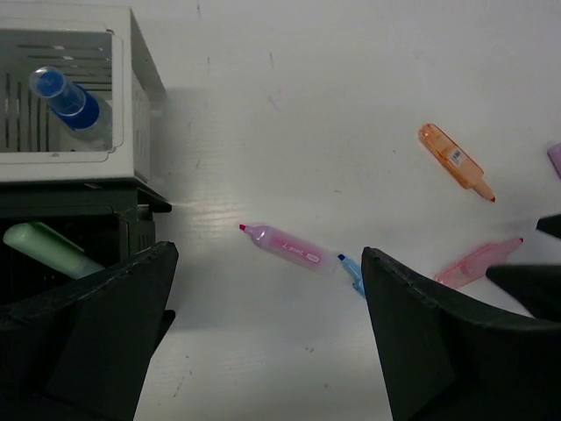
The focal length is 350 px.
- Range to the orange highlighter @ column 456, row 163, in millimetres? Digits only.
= 364
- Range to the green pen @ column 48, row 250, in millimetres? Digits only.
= 212
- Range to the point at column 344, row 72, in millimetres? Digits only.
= 366
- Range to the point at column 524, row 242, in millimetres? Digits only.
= 385
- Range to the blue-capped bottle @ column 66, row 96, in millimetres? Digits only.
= 182
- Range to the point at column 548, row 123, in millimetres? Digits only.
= 400
